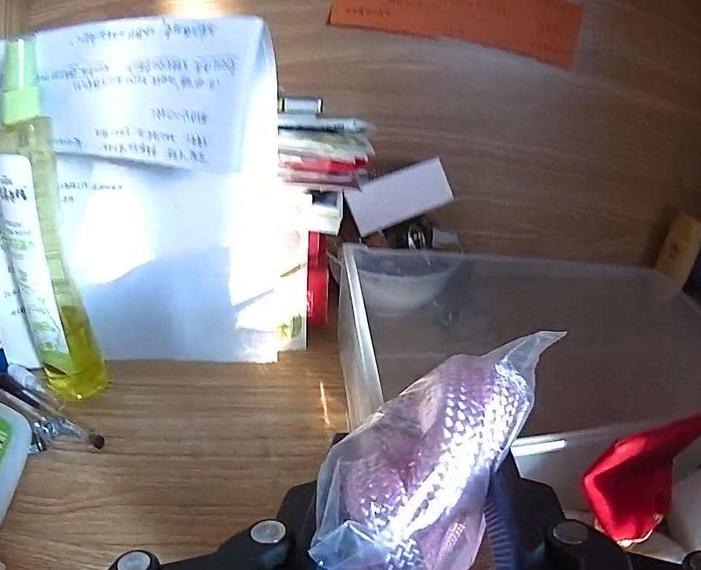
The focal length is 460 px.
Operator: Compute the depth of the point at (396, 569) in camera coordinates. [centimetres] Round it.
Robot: About 8cm.
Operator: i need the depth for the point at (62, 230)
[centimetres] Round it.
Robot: Close to 22cm.
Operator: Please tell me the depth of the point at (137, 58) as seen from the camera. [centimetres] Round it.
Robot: Estimated at 17cm.
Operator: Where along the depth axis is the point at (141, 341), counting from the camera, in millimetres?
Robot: It's about 289mm away.
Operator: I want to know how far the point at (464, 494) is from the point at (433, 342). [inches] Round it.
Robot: Around 8in.
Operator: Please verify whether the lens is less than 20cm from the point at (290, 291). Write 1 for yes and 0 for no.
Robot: 0
